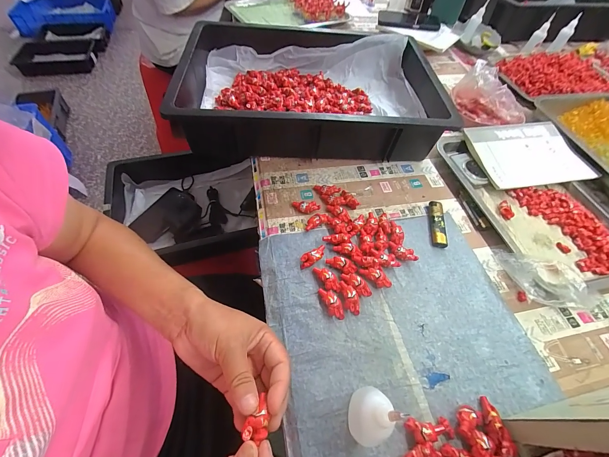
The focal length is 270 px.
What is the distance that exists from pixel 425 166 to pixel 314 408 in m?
0.419

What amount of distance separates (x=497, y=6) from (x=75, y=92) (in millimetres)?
2355

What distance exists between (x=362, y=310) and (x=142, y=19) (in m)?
1.312

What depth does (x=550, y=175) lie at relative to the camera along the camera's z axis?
46.9 cm

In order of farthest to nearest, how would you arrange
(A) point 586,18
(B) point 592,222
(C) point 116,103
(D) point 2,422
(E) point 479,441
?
(C) point 116,103 > (A) point 586,18 > (B) point 592,222 > (E) point 479,441 > (D) point 2,422

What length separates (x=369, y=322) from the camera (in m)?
0.327

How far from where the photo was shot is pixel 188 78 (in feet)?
1.747

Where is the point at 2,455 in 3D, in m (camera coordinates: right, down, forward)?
(-0.185, 0.140, 0.168)

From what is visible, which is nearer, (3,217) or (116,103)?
(3,217)

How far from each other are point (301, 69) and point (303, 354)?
0.590 metres

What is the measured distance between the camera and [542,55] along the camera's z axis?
2.353ft

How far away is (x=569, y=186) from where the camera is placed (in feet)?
1.604

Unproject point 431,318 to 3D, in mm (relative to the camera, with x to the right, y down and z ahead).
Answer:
(156, 111, 335)

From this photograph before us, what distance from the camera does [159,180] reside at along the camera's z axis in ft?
2.463

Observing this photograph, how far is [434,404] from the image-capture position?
0.932ft

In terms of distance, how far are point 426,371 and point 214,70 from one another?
638 millimetres

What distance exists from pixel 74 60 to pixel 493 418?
9.712ft

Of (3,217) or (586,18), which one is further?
(586,18)

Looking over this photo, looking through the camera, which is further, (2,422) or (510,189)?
(510,189)

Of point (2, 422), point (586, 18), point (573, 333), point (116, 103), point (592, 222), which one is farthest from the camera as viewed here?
point (116, 103)

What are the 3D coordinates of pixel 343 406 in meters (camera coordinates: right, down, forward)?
(0.040, 0.181, 0.277)

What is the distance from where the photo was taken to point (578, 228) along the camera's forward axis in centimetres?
41.8

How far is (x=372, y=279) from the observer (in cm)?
35.2
